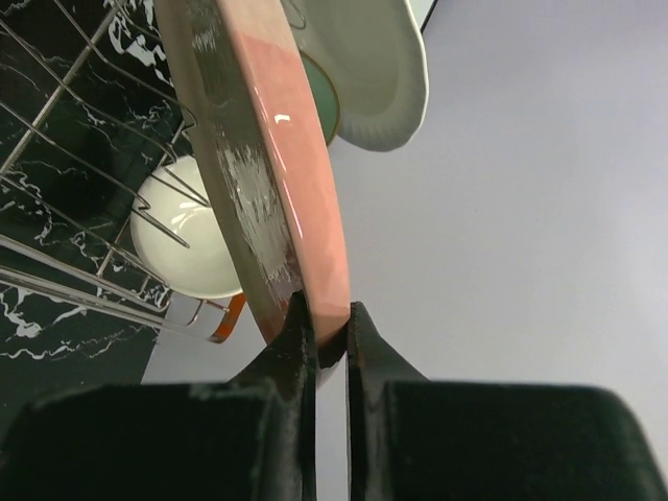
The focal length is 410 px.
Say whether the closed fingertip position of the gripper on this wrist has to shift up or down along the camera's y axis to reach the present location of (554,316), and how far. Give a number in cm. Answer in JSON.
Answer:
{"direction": "down", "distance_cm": 4.3}

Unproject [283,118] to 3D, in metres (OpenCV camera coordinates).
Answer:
(-0.012, -0.029, 0.086)

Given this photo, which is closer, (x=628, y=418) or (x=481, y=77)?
(x=628, y=418)

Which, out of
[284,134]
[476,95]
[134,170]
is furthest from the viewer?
[476,95]

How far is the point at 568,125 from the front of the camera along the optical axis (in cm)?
42.9

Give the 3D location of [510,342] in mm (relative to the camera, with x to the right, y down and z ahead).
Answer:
(177, 90, 416)

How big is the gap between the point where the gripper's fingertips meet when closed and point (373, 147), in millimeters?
206

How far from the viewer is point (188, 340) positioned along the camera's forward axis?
0.471 m

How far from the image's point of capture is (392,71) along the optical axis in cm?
26.2

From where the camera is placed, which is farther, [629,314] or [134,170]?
[629,314]

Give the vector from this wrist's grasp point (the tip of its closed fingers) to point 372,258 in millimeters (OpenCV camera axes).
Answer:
(39, -16, 299)

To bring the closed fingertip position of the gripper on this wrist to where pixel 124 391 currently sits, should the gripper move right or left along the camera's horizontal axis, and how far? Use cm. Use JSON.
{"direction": "left", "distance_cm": 1.6}

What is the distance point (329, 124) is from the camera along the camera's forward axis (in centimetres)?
31.9

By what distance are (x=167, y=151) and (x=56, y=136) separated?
0.311ft

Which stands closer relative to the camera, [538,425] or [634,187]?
[538,425]

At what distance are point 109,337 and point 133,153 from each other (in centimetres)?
17.8

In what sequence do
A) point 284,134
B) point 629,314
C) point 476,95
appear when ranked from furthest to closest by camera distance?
point 476,95 > point 629,314 > point 284,134

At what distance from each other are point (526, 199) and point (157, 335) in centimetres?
43.7

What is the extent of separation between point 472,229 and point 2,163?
15.44 inches

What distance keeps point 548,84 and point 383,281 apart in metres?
0.277

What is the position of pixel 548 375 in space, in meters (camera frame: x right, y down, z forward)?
(0.211, 0.121, 0.407)

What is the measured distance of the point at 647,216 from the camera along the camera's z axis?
1.338 ft

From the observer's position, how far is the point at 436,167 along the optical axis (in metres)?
0.447

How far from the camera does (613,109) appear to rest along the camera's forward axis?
1.388 ft

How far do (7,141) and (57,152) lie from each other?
0.033 m

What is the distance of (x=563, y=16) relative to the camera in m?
0.440

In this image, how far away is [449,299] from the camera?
1.411 ft
